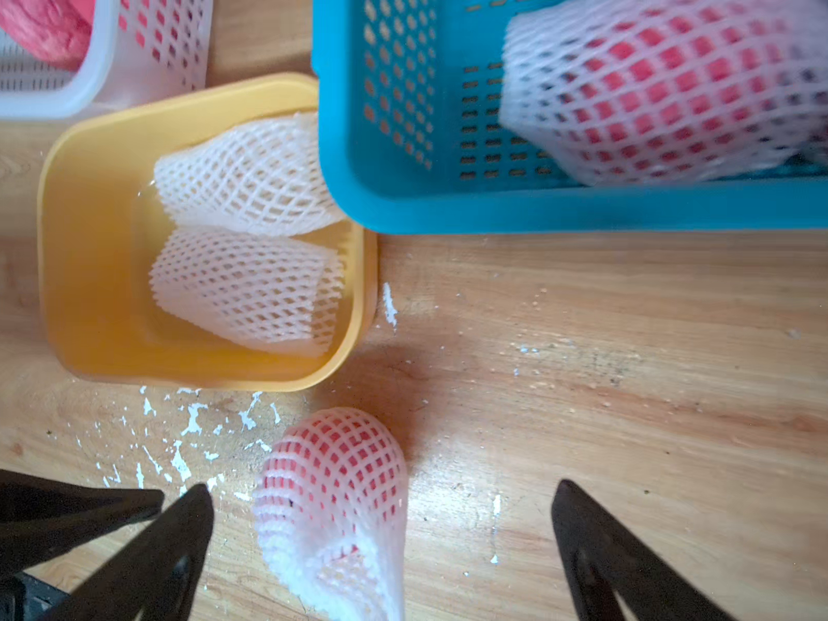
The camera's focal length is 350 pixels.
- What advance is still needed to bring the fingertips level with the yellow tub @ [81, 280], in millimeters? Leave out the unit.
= 182
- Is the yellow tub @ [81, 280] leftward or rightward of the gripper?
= left
